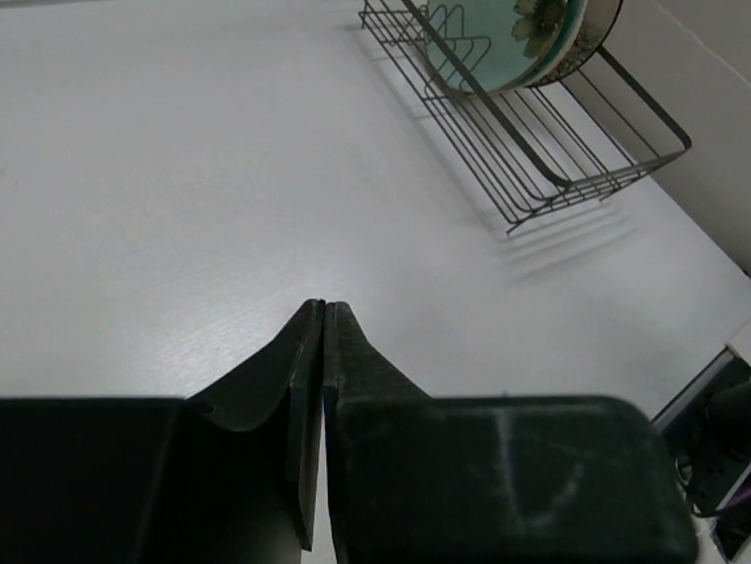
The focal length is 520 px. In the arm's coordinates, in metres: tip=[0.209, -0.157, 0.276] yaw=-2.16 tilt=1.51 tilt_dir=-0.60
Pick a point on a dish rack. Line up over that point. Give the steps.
Dish rack: at (518, 140)
Where the gripper would land: (227, 489)
Offset right in the image ~ 0.235 m
Offset up in the image ~ 0.316 m
Image right, in the arm's axes = (cos(yaw), sin(yaw)) = (cos(-2.16), sin(-2.16)) = (-0.556, -0.831)
Image up, in the arm's axes = (-sin(yaw), cos(yaw)) = (0.831, -0.556)
Move = offset right * image right + offset up * image up = 0.235 * (-0.556, -0.831) + 0.316 * (0.831, -0.556) = (0.132, -0.371) m
Goal = tip + move = (0.209, -0.157) + (0.132, -0.371) = (0.341, -0.528) m
Length of the move = sqrt(0.132**2 + (-0.371)**2) = 0.394 m
Lined up before moving (within 0.02 m)? 0.394 >= 0.02, so no
